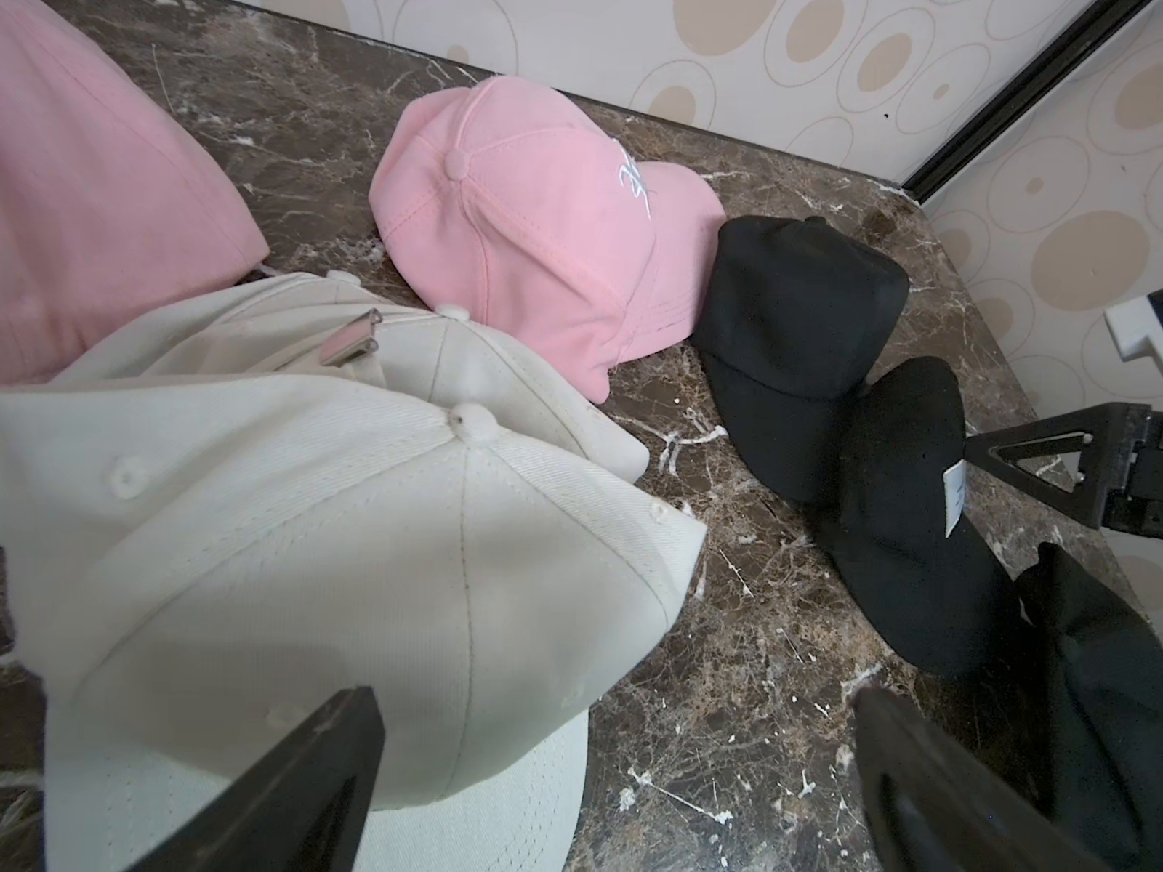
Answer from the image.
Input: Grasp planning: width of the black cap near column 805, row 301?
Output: 5.3 inches
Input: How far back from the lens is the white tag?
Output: 12.5 inches
